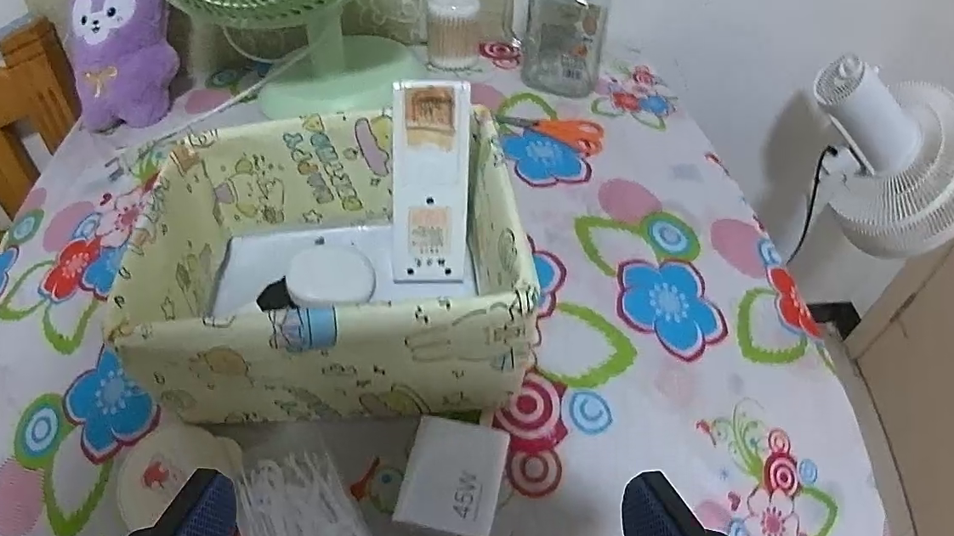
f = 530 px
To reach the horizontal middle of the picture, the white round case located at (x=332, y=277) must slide right.
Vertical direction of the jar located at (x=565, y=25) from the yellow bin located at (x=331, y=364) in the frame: up
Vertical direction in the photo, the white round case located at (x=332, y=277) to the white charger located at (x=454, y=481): down.
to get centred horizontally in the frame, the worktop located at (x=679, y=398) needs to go left.
